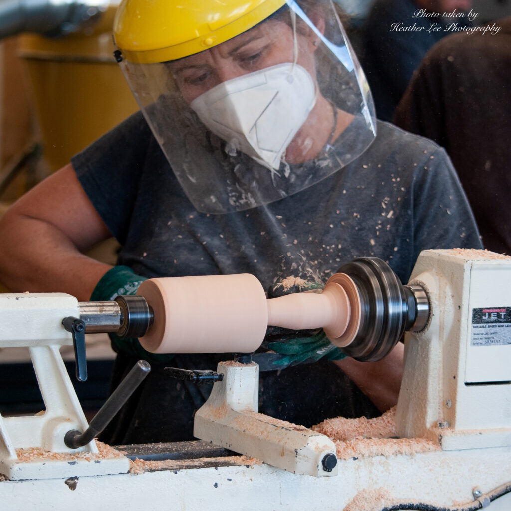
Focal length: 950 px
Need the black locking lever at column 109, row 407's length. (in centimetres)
Roughly 9cm.

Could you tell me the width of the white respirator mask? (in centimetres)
Roughly 13cm.

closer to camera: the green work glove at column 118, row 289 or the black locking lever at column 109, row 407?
The black locking lever.

